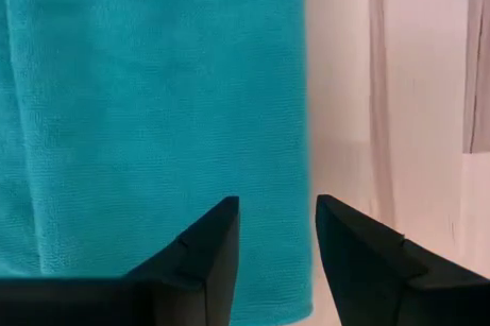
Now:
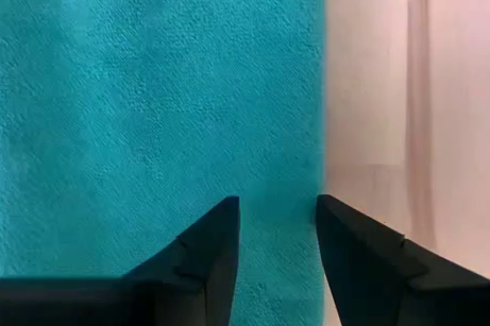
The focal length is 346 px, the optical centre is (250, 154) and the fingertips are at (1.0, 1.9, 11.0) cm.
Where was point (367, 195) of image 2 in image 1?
[342, 168]
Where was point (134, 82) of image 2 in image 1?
[154, 86]
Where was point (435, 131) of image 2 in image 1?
[391, 114]
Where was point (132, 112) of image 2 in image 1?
[152, 111]
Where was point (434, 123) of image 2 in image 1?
[390, 108]
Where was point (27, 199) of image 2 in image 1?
[67, 188]
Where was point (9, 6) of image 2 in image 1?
[48, 25]
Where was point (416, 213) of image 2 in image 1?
[379, 182]
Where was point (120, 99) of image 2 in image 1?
[143, 101]
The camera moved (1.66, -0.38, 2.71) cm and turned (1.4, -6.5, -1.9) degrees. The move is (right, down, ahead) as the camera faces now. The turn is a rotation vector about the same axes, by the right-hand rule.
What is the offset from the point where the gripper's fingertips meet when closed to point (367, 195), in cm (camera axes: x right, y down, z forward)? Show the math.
Same point in image 1: (342, 168)
Lens distortion: small
Corrected for the turn = (342, 168) rotated by (-1.4, 6.5, 1.9) degrees = (385, 181)
Disparity in x = 385 - 367 = 18 px
Pixels from centre = 385 - 250 = 135 px
Depth = (focal length · move right - pixels from centre · move ahead) / disparity = (346 · 1.66 - 135 · 2.71) / 18 = (574.36 - 365.85) / 18 = 208.51 / 18 = 11.6 cm
Right of the camera = (x - centre x) · depth / focal length = (367 - 250) · 11.6 / 346 = 3.9 cm
Down from the camera = (y - centre y) · depth / focal length = (195 - 154) · 11.6 / 346 = 1.4 cm
Offset = (right, down, depth) - fingertips = (3.9, 1.4, 11.6) - (1.0, 1.9, 11.0) = (2.9, -0.5, 0.6) cm
Between the fingers? maybe
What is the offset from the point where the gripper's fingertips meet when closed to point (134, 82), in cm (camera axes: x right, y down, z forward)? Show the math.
Same point in image 1: (154, 86)
Lens distortion: small
Corrected for the turn = (154, 86) rotated by (-1.4, 6.5, 1.9) degrees = (198, 94)
Disparity in x = 198 - 134 = 64 px
Pixels from centre = 198 - 250 = -52 px
Depth = (focal length · move right - pixels from centre · move ahead) / disparity = (346 · 1.66 - (-52) · 2.71) / 64 = (574.36 - (-140.92)) / 64 = 715.28 / 64 = 11.2 cm
Right of the camera = (x - centre x) · depth / focal length = (134 - 250) · 11.2 / 346 = -3.8 cm
Down from the camera = (y - centre y) · depth / focal length = (82 - 154) · 11.2 / 346 = -2.3 cm
Offset = (right, down, depth) - fingertips = (-3.8, -2.3, 11.2) - (1.0, 1.9, 11.0) = (-4.8, -4.2, 0.2) cm
Between the fingers? no
